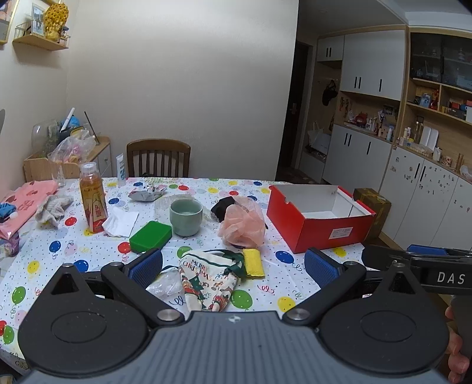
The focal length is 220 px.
**where is the Christmas-print cloth pouch relative to the camera? answer as x, y, z in inches, using x right, y up, z backward.**
(-2.2, -6.8, -17.1)

**Relative to the camera, what is the 3D location of the green mug? Give three values in inches along the axes x right, y up, z backward.**
(-4.7, -1.9, -21.1)

**Taking the camera as the origin, where is the tea bottle? Express it as x, y, z in inches along x right, y up, z backward.**
(-14.2, -0.4, -19.1)

**With axes x right, y up, z backward, give the vector in inches that goes from the camera to the yellow sponge.**
(1.7, -5.9, -19.2)

